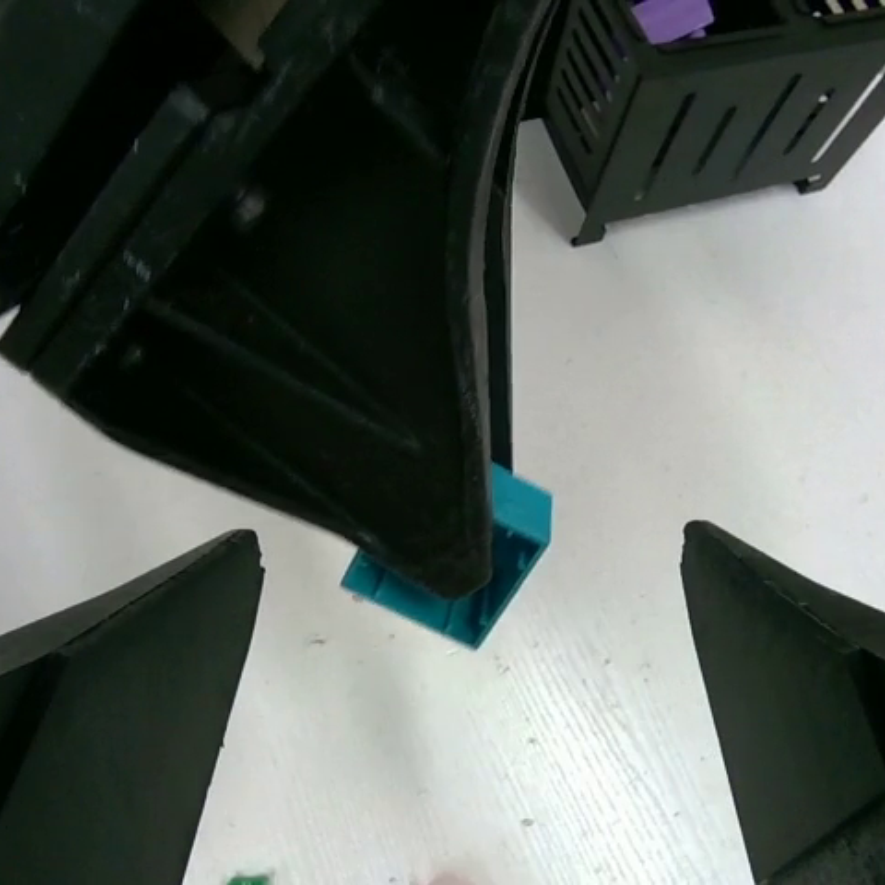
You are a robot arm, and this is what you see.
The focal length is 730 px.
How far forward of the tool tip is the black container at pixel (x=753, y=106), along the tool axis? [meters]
Roughly 0.289 m.
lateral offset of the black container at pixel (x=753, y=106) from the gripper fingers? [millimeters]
Maybe 138 mm right.
